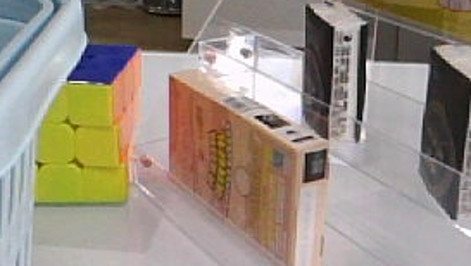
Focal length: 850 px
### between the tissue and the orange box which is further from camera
orange box

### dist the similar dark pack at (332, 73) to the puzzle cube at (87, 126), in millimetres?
172

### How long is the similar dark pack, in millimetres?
79

